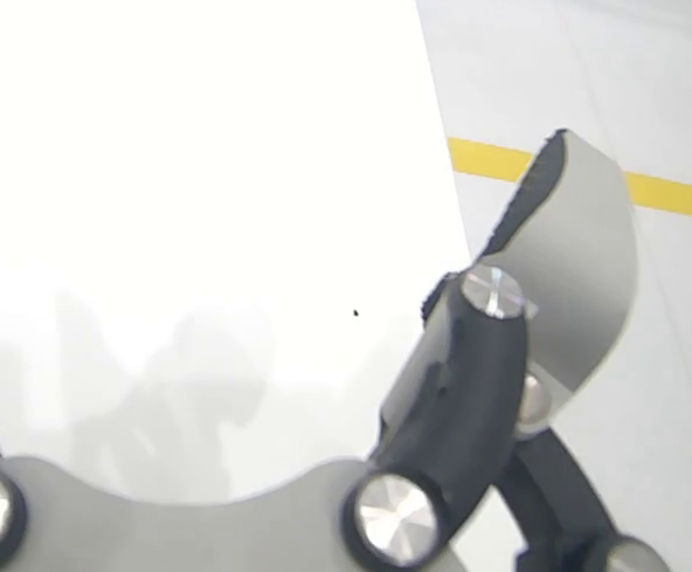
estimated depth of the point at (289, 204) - 24 cm.
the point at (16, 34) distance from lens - 22 cm.
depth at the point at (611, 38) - 169 cm.
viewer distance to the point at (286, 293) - 23 cm.
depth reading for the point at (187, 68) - 25 cm.
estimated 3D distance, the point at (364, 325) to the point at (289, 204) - 6 cm.
